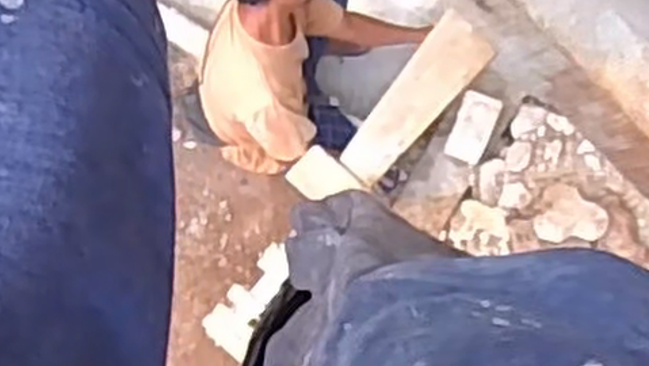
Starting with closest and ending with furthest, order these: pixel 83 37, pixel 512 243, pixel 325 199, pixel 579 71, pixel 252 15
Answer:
pixel 83 37, pixel 579 71, pixel 325 199, pixel 252 15, pixel 512 243

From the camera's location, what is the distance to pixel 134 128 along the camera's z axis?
0.489ft

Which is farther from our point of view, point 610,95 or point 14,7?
point 610,95

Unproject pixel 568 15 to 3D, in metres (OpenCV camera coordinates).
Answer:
(0.095, -0.065, 0.399)

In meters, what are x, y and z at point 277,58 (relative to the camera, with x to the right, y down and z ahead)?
(-0.107, -0.279, 2.247)

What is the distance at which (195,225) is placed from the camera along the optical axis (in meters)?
2.820

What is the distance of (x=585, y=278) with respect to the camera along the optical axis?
47.0cm

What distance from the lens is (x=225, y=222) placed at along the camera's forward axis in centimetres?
289.6

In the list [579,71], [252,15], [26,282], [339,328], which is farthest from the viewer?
[252,15]

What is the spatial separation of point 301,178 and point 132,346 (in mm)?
647

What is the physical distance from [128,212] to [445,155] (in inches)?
107.86

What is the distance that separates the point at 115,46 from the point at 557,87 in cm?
29.7

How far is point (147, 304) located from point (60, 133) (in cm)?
3.5

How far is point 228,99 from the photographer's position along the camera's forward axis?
228.0 centimetres

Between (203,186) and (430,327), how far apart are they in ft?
7.963

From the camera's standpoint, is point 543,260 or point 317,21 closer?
point 543,260

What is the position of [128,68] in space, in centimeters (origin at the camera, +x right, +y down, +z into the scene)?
(-3.0, -1.7, 15.1)

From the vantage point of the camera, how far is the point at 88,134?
13.5 cm

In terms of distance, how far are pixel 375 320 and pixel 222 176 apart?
2.429 meters

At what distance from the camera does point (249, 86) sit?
220.8 cm

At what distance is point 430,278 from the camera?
1.617 ft

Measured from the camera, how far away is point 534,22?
398mm

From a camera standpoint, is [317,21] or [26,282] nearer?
[26,282]
